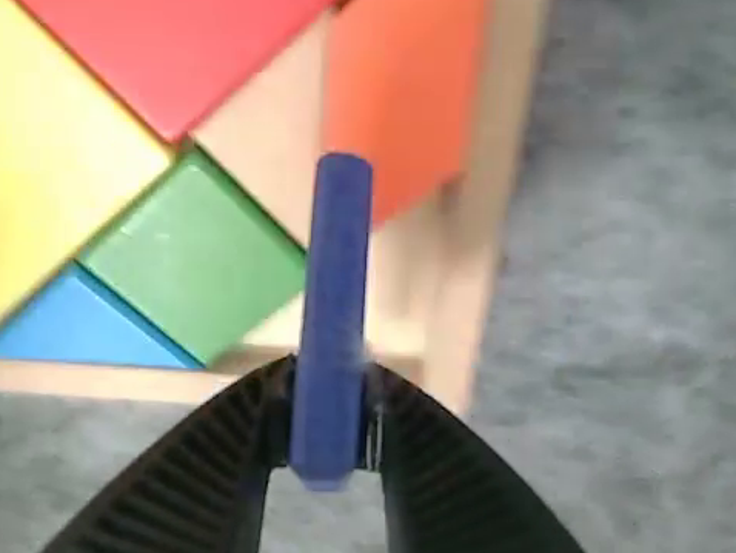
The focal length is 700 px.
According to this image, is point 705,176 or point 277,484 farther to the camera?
point 277,484

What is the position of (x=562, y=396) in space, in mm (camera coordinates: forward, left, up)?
(172, -47, -29)

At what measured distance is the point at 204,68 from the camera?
12.1 centimetres

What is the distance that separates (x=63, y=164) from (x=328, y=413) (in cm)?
7.0

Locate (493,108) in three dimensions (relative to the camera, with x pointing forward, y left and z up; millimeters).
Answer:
(125, -22, 30)

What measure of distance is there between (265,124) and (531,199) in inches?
2.24

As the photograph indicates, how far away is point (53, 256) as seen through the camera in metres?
0.141

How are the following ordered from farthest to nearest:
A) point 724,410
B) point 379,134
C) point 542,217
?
point 724,410, point 542,217, point 379,134

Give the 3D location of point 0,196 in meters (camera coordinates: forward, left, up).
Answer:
(0.134, 0.071, 0.015)

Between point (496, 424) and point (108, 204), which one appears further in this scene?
point (496, 424)

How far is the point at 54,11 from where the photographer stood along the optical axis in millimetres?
116

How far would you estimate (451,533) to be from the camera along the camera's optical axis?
0.088 m

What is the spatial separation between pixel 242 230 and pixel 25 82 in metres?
0.046

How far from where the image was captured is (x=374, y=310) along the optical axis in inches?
6.12

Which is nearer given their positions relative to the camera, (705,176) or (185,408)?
(705,176)

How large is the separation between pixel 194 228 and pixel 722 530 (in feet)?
0.534

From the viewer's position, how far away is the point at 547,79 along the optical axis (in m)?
0.132

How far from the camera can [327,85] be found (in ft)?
0.402

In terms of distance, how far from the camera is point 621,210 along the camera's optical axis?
0.146 m

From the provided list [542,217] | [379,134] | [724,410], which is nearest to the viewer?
[379,134]

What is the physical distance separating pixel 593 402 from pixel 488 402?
0.025 metres

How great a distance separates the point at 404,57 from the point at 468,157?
0.89 inches

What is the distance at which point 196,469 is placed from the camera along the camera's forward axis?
0.096 meters
